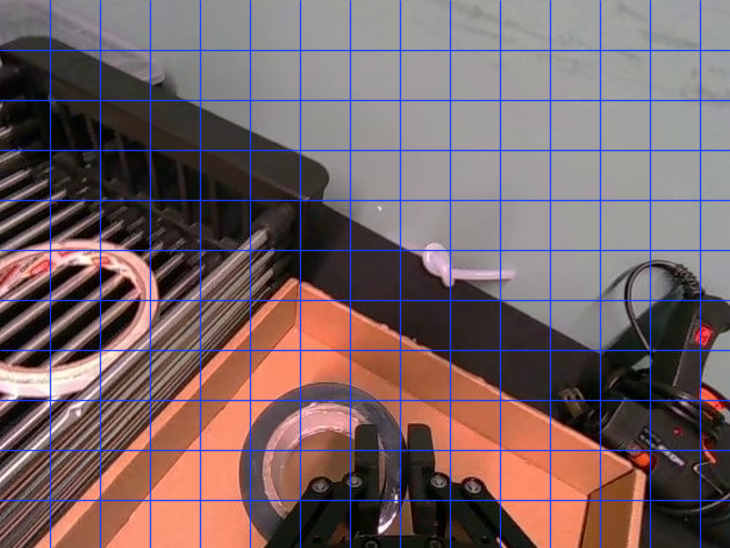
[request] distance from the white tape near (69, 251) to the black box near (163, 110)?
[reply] Best guess: 95 mm.
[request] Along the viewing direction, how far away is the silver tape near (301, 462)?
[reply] It's about 241 mm away.
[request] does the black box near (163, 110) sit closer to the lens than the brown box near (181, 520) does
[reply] No
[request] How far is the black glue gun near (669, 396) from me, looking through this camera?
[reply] Depth: 242 mm.
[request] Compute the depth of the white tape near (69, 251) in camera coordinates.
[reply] Around 276 mm.
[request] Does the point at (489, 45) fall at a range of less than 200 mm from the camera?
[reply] No
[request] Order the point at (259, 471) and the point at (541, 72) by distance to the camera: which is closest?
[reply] Closer: the point at (259, 471)
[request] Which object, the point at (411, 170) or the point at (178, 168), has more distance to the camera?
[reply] It's the point at (411, 170).
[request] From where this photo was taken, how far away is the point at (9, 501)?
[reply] That's 155 mm.
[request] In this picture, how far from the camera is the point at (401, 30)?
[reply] About 278 mm.
